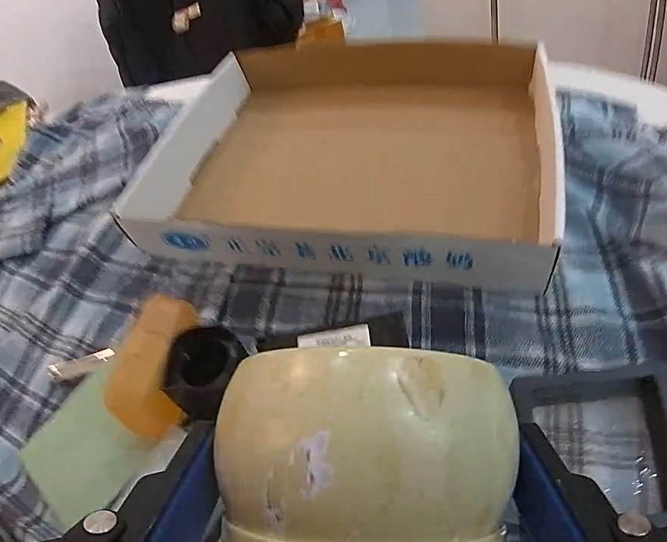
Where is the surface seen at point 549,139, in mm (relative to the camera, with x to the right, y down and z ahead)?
(115, -73, 228)

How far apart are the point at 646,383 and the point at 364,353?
6.17 inches

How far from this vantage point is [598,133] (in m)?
0.259

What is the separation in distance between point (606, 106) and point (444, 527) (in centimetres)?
33.4

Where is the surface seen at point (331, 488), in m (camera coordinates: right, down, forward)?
(-0.001, 0.037, 0.075)

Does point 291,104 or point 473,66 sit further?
point 291,104

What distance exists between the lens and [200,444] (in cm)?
9.8

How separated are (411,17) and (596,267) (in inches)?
99.06

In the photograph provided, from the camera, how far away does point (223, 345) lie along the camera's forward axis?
18.5 cm

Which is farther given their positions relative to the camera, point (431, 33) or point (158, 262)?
point (431, 33)

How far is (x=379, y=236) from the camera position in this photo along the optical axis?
0.204 meters

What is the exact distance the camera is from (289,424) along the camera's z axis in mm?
82

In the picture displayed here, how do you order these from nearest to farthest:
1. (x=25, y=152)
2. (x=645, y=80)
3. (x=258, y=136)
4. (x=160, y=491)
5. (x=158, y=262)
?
(x=160, y=491) < (x=158, y=262) < (x=258, y=136) < (x=25, y=152) < (x=645, y=80)

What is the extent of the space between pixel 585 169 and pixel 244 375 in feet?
0.787

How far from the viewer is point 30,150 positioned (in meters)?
0.417

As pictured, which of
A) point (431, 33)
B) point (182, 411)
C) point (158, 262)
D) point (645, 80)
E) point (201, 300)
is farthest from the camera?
point (431, 33)

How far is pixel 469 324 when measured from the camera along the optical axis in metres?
0.206

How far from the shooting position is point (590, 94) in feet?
1.012

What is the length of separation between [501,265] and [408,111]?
161 millimetres

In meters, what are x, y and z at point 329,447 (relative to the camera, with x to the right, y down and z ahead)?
(-0.001, 0.030, 0.077)

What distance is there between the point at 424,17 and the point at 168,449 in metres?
1.630

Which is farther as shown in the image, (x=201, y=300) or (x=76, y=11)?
(x=76, y=11)

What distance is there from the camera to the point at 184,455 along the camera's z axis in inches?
3.69
